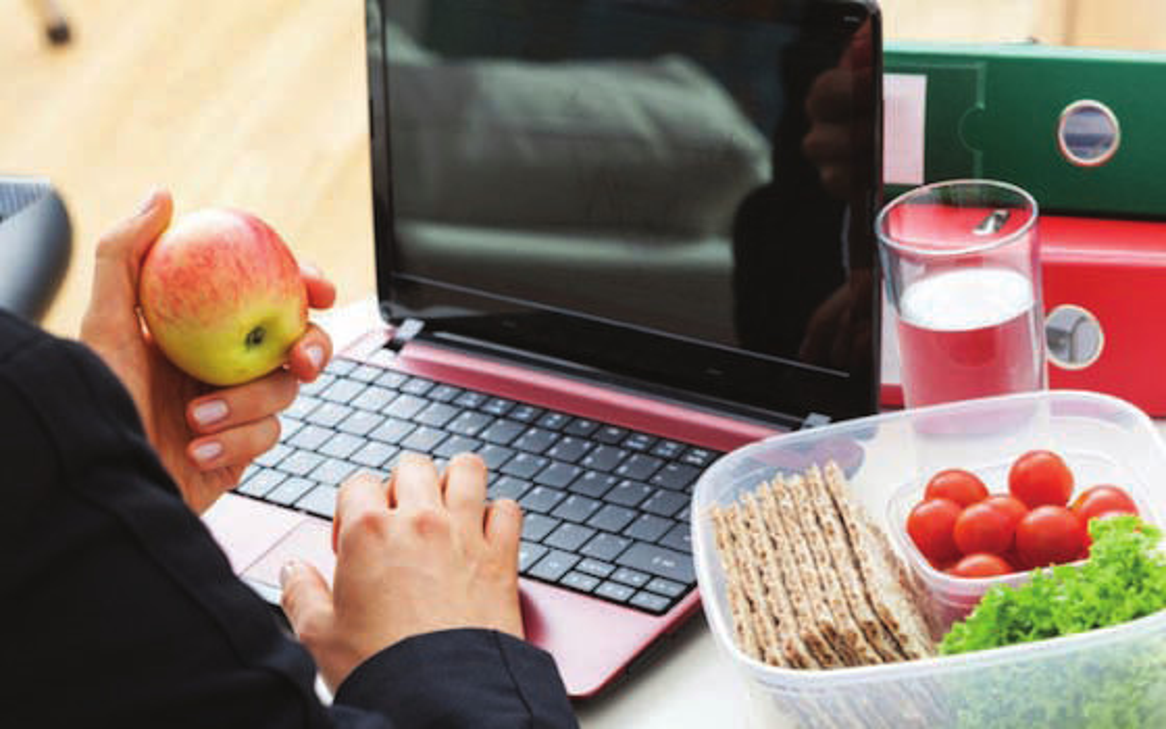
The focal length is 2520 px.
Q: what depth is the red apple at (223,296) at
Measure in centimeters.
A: Depth: 114.2 cm.
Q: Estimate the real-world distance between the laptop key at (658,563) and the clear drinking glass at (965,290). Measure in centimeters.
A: That's roughly 18.9 cm.
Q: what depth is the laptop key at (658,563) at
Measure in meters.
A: Estimated at 1.141 m.
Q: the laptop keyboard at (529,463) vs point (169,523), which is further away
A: The laptop keyboard at (529,463) lies farther out.
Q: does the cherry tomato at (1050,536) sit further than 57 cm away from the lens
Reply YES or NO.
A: YES
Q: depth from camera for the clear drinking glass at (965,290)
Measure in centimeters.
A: Depth: 116.0 cm.
